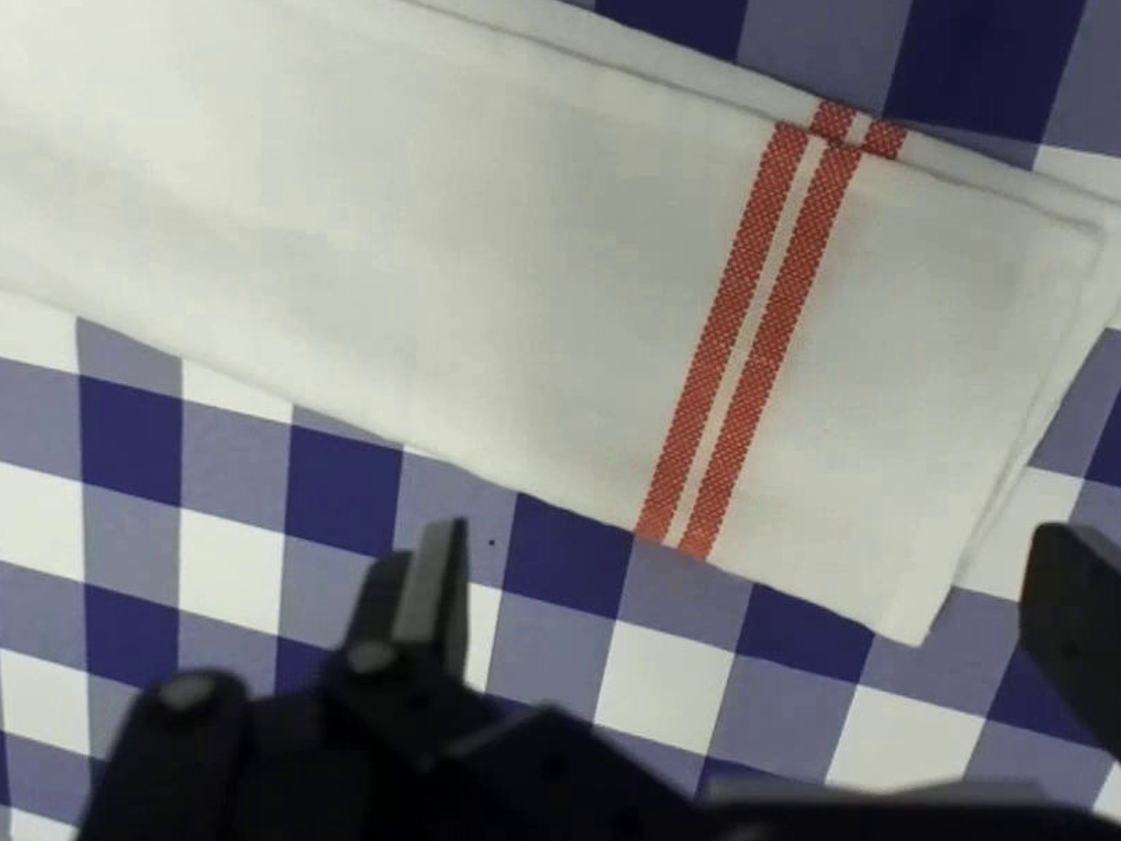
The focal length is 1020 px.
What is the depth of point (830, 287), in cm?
28.9
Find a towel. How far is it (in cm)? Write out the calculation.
Location: (620, 289)
Edges: (279, 393), (430, 5)
Apparent size = sqrt((430 - 279)^2 + (393 - 5)^2) = 416 px
True size ≈ 13.2 cm
Distance from the camera = focal length * true size / apparent size = 1020 * 13.2 / 416 = 32.4 cm
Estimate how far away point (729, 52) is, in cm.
27.4
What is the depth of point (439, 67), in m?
0.291
